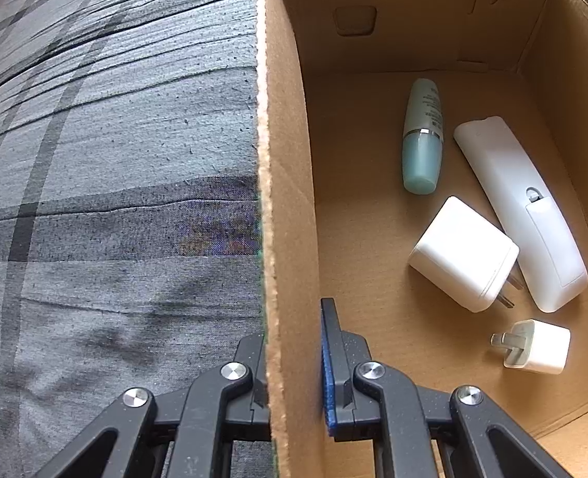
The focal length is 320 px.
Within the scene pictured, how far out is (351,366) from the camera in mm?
86

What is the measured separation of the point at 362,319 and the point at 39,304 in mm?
230

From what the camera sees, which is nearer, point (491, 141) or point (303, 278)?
point (303, 278)

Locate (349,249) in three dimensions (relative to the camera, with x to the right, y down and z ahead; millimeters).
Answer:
(31, 6, 179)

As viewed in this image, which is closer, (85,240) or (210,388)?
(210,388)

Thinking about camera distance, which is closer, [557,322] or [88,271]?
[557,322]

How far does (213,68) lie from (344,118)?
0.419 feet

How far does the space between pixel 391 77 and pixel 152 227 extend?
0.682 ft

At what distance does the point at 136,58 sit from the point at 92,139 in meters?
0.106

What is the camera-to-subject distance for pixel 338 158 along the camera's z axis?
0.198m

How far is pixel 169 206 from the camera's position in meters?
0.201

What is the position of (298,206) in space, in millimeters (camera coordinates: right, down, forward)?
(1, -9, 94)

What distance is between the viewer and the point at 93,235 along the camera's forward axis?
0.199 m

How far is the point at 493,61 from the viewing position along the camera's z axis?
203mm

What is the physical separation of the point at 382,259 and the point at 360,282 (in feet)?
0.061

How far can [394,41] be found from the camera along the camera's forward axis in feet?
0.640

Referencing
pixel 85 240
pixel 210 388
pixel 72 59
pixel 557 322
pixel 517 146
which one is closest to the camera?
pixel 210 388

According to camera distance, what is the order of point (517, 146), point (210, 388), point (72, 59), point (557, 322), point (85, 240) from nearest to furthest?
1. point (210, 388)
2. point (557, 322)
3. point (517, 146)
4. point (85, 240)
5. point (72, 59)

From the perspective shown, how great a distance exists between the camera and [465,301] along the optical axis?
14.5 centimetres

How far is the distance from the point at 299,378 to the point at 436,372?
0.118 meters

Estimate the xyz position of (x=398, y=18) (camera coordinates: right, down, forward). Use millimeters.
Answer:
(73, -153, 176)

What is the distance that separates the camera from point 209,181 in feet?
0.669

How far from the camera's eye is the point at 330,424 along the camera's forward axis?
71 millimetres
